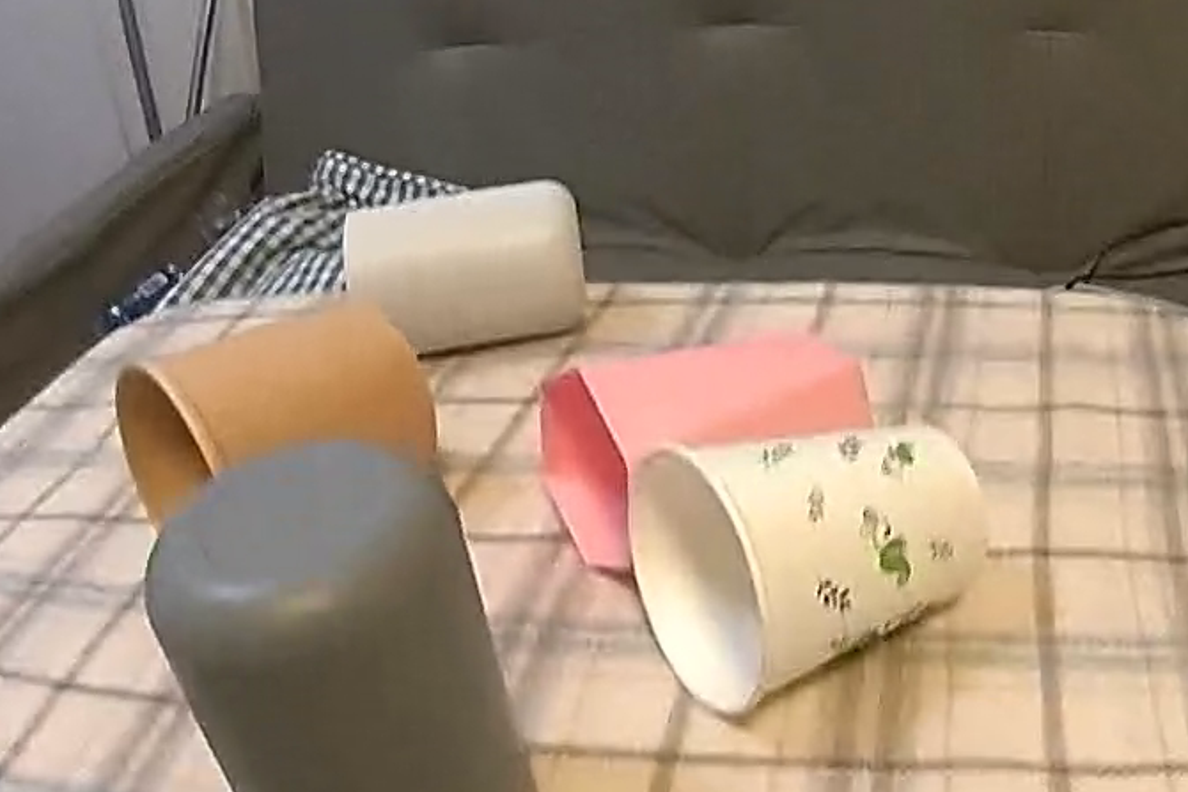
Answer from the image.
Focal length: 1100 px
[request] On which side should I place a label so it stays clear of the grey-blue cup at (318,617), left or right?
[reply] right
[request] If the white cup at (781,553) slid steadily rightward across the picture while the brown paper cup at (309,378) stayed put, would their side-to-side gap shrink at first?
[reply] no
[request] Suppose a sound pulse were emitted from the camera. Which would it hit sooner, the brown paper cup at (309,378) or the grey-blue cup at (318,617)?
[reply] the grey-blue cup
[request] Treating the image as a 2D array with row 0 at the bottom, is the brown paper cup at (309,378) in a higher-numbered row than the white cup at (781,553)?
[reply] yes
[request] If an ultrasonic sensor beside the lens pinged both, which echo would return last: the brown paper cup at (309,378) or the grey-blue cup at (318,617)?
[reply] the brown paper cup
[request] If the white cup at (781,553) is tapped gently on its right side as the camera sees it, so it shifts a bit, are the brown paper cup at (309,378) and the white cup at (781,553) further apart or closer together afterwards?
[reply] closer together
